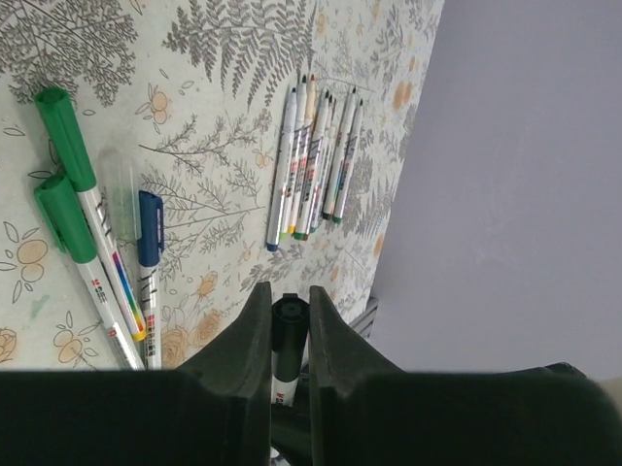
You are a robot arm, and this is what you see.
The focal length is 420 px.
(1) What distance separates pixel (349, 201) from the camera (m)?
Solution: 0.507
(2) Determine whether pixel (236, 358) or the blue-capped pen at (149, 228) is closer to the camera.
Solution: pixel (236, 358)
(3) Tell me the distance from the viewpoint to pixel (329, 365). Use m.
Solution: 0.076
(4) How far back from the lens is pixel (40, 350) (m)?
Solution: 0.191
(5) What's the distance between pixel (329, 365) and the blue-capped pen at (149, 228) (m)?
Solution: 0.169
